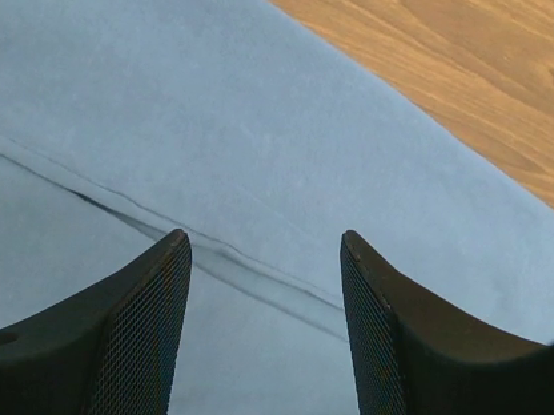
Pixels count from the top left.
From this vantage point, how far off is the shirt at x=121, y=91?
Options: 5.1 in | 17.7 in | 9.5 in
9.5 in
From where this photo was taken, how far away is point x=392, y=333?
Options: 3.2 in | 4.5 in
3.2 in
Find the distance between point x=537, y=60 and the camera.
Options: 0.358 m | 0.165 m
0.358 m
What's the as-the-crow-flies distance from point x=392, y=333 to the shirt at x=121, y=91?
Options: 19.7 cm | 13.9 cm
19.7 cm
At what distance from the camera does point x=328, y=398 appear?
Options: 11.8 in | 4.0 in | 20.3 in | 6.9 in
11.8 in
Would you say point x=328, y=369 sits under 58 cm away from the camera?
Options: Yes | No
Yes
